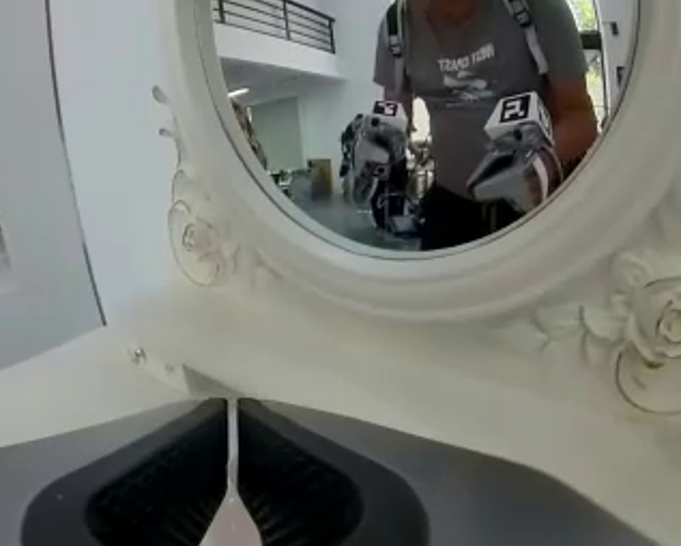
the point at 228,319 depth (from camera): 43.1 cm
viewer distance to the point at 432,69: 25.0 cm
Euclidean distance the point at 432,69 to the point at 194,271: 40.2 cm
